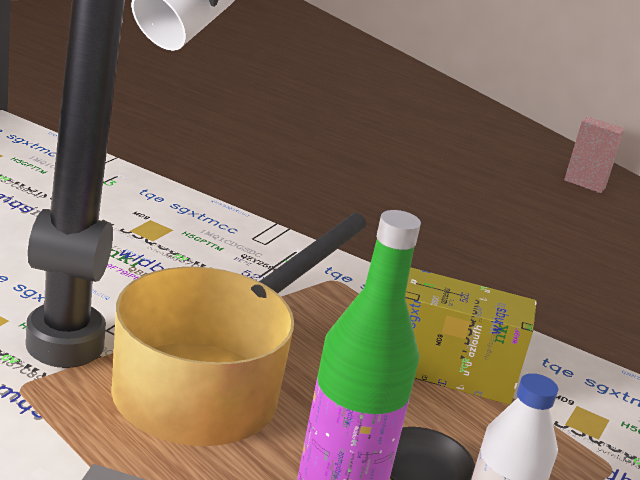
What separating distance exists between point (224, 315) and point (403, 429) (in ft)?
0.733

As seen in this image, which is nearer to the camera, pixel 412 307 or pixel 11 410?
pixel 11 410

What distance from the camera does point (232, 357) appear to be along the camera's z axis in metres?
1.113

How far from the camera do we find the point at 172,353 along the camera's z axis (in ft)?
3.613

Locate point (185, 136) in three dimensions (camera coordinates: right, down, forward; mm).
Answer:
(-396, -304, 3121)

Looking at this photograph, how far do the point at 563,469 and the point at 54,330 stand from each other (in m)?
0.520

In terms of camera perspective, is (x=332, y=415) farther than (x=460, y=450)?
No

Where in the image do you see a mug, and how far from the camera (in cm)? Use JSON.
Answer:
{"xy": [167, 22], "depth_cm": 128.2}

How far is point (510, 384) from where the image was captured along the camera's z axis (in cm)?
111.4

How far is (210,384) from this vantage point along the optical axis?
951 mm

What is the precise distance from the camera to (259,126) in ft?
10.765

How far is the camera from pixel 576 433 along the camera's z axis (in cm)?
110.2

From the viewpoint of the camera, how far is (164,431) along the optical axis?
0.980m

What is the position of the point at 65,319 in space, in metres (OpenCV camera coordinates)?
(-0.250, 0.078, 1.044)

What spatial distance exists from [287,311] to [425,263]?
5.427 ft

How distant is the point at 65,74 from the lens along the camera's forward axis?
96.6 centimetres

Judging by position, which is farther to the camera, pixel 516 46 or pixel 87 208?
pixel 516 46

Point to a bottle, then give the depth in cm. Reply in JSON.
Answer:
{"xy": [366, 368], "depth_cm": 80.4}

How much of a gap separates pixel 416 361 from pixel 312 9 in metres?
3.851
